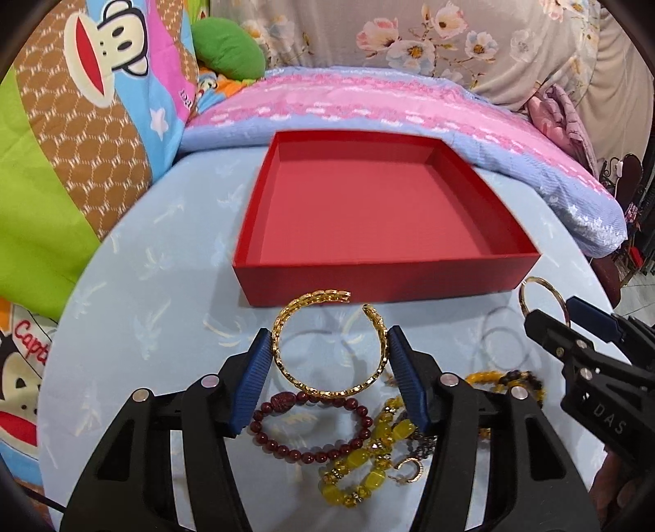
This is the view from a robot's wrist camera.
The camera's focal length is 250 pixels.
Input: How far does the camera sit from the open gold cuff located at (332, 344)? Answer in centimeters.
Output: 16.8 centimeters
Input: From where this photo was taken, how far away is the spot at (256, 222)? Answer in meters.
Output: 0.206 meters
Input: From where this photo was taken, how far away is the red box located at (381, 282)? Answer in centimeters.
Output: 16.5 centimeters
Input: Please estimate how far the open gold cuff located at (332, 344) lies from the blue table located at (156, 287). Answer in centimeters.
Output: 16.6 centimeters
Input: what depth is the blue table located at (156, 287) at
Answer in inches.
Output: 7.6 inches
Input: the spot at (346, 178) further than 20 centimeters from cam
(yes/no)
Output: yes
